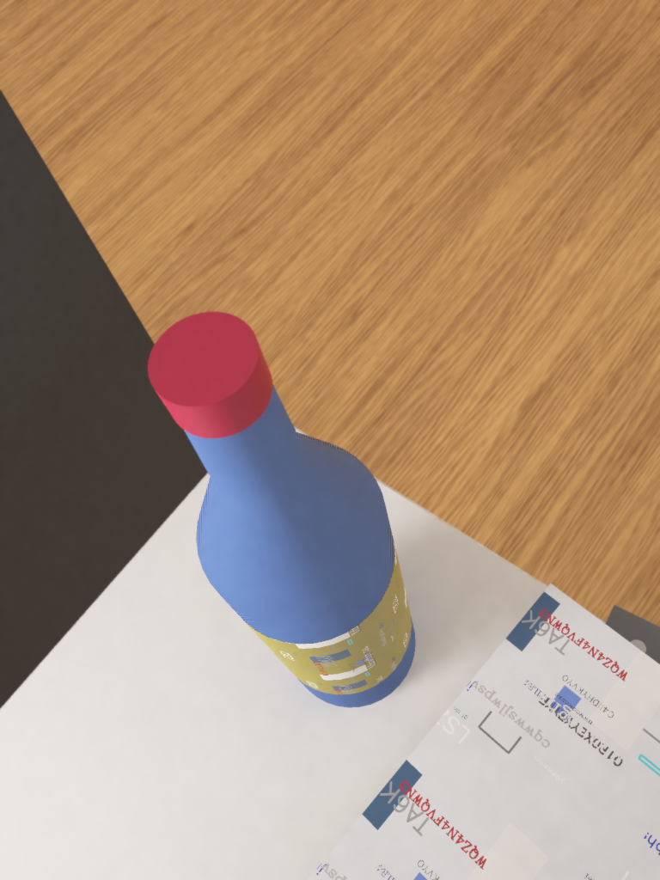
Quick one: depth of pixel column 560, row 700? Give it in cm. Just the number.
41.7
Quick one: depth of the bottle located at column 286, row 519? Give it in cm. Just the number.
25.5
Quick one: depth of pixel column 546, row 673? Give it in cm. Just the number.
42.5
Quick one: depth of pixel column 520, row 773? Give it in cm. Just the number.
40.3
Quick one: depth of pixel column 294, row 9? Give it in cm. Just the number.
218.4
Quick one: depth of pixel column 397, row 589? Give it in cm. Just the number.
34.5
